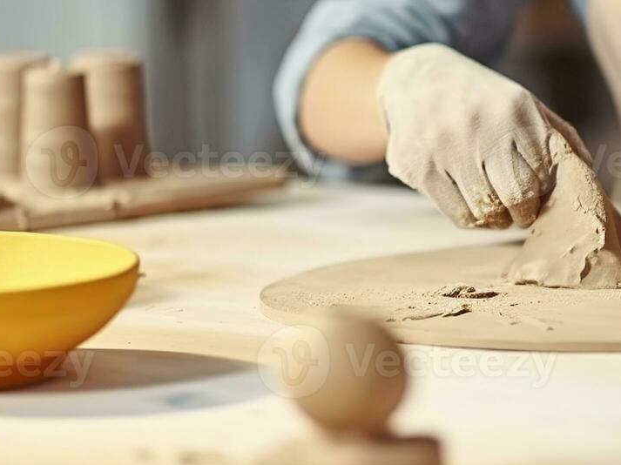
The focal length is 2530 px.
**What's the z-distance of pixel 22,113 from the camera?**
223cm.

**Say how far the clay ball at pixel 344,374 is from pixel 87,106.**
102cm.

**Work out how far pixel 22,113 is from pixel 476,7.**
44cm.

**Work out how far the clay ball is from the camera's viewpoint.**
124cm.

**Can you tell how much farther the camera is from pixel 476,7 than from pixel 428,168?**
54cm.

